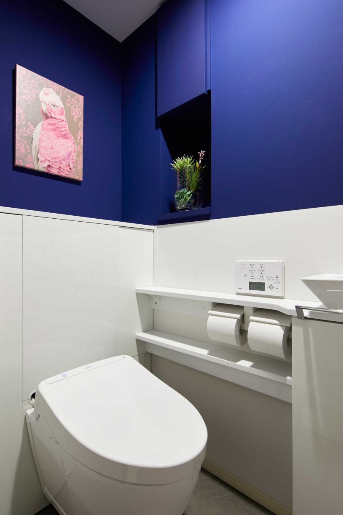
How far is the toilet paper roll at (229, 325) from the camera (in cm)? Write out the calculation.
Endpoints: (226, 305), (226, 344)
True size ≈ 16.3 cm
Size in the image = 344 - 305 = 39 px
Focal length ≈ 260 px
Depth = focal length × true size / size in the image = 260 × 16.3 / 39 = 108.7 cm
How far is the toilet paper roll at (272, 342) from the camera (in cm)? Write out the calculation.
Endpoints: (247, 338), (289, 338)
True size ≈ 14.8 cm
Size in the image = 289 - 247 = 42 px
Depth = focal length × true size / size in the image = 260 × 14.8 / 42 = 91.6 cm
